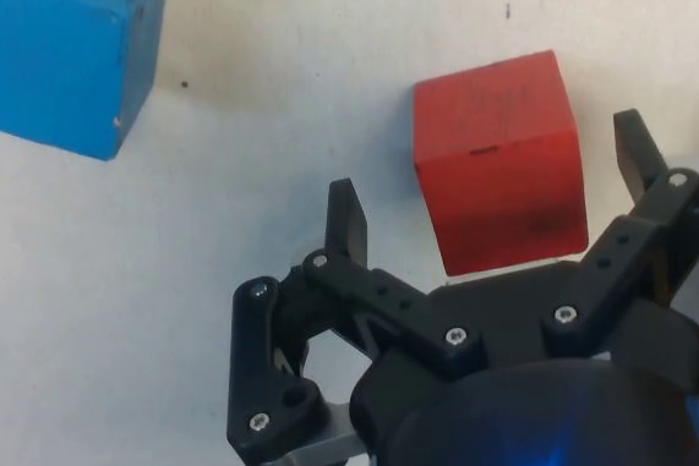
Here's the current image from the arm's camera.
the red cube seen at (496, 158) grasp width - 4.8 cm.
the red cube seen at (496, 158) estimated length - 6.8 cm.
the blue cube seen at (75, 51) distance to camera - 20.2 cm.
